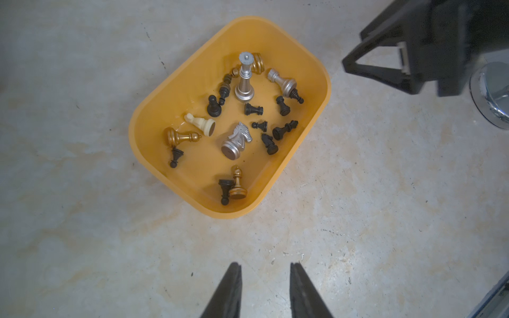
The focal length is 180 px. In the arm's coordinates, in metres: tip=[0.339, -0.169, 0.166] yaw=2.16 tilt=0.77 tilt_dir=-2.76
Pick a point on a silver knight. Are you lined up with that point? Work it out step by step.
Silver knight: pixel (237, 140)
Going straight down, the gripper lands at: (236, 238)
Offset right in the image ≈ -0.005 m
Offset up in the image ≈ 0.122 m
Image right, in the arm's axes = (cos(yaw), sin(yaw)) = (cos(2.16), sin(2.16)) = (-0.556, 0.831)
Image up, in the arm's axes = (-sin(yaw), cos(yaw)) = (-0.831, -0.556)
Move = offset right × image right + offset up × image up = -0.005 × (-0.556, 0.831) + 0.122 × (-0.831, -0.556) = (-0.099, -0.072) m
New position = tip + move = (0.339, -0.169) + (-0.099, -0.072) = (0.240, -0.241) m
Distance to move = √((-0.099)² + (-0.072)²) = 0.122 m
Lined up (within 0.02 m)? 0.122 ≥ 0.02, so no
